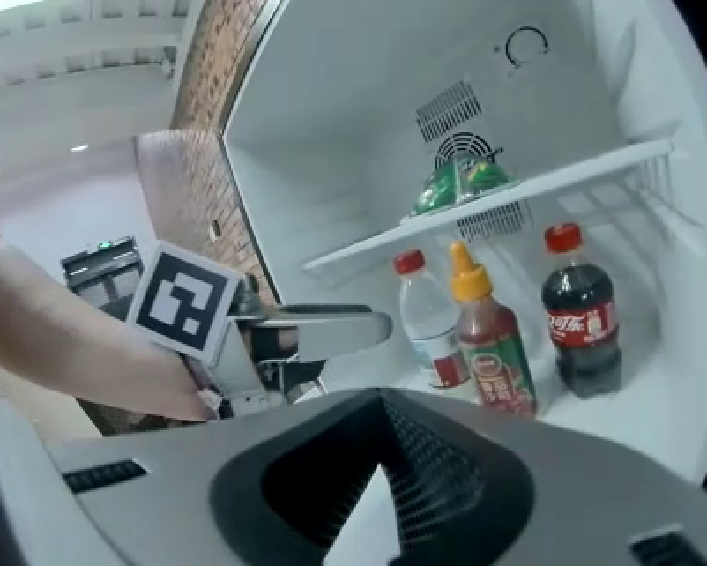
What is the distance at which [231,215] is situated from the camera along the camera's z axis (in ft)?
4.187

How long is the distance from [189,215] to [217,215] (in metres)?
0.753

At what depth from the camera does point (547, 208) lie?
235mm

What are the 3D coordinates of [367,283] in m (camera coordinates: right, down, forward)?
(0.021, 0.000, 0.393)

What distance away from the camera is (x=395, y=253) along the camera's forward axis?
41.6 cm

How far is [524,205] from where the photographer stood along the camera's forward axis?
0.829ft

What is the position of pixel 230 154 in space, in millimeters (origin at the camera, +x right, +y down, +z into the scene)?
(-159, -159, 301)

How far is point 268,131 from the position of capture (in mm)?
299

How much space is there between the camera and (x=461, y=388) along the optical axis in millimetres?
267

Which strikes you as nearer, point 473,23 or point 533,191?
point 533,191

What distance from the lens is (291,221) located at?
0.340 meters

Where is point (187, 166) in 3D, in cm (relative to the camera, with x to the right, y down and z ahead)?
(-117.0, -77.7, 161.1)

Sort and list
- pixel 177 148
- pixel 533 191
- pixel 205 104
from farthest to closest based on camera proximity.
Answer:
pixel 177 148 > pixel 205 104 > pixel 533 191

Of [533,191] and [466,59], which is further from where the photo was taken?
[466,59]

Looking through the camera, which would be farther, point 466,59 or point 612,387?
point 466,59

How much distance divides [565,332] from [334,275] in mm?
277

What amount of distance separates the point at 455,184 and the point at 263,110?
0.735 feet

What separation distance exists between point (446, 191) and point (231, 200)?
1233 mm

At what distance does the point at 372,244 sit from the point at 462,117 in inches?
7.67

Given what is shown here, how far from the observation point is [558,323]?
0.177 m

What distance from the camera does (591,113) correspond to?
158mm

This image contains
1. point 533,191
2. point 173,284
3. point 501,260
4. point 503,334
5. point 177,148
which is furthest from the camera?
point 177,148

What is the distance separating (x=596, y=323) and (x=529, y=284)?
0.137m
